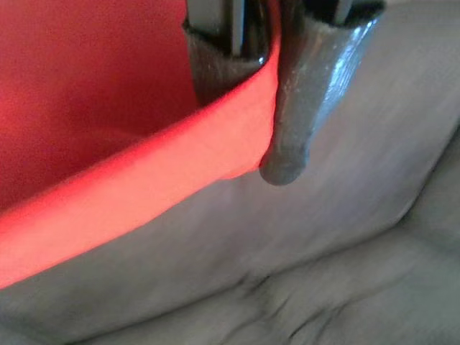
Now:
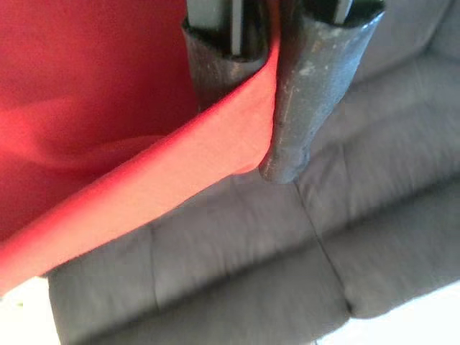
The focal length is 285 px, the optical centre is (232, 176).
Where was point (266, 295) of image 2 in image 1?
out of view
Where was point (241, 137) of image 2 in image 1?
moved
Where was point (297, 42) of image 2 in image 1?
on the gripper
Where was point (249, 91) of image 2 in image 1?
moved
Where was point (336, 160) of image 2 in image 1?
[321, 333]
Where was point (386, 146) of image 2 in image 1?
[372, 323]
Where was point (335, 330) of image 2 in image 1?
out of view
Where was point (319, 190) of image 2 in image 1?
out of view
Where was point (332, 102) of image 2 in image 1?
on the gripper
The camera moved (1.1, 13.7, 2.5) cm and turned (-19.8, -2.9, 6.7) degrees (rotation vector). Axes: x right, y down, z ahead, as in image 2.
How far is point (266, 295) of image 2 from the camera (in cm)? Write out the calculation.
Same point in image 1: out of view, so can't triangulate
Depth ≈ 64.0 cm
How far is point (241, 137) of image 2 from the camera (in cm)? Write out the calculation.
Same point in image 1: it moved, so can't triangulate
Depth ≈ 6.5 cm
